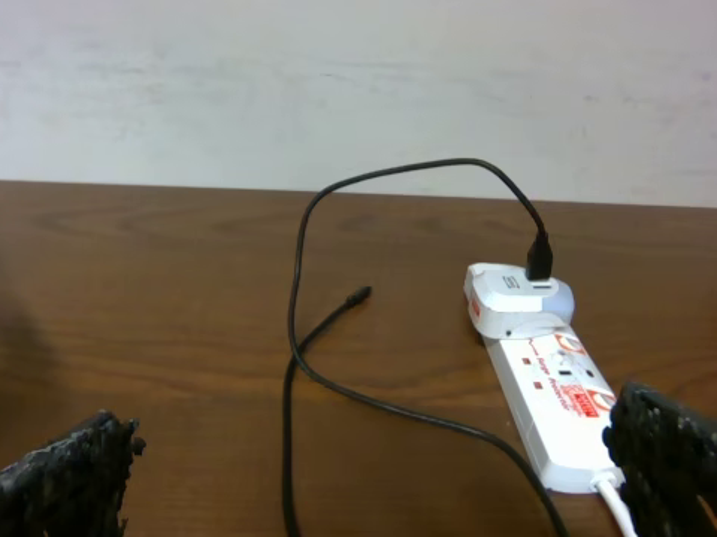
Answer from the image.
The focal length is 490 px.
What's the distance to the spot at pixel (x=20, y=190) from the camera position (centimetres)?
About 56.8 cm.
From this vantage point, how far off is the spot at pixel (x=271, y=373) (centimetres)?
The depth is 33.3 cm.
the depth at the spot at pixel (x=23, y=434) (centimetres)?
Somewhere near 28.2 cm.
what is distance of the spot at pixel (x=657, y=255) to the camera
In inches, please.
19.2 in, roughly.
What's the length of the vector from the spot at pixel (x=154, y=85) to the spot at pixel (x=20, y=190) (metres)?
~0.209 m
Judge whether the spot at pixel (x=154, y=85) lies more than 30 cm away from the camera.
Yep.
